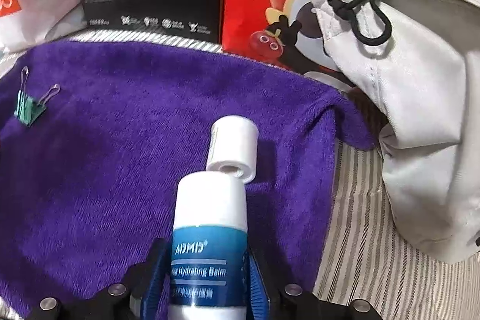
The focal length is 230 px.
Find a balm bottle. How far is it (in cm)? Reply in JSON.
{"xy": [207, 305], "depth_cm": 8.2}
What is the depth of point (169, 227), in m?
0.13
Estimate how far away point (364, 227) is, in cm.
13.5
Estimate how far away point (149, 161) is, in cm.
15.1
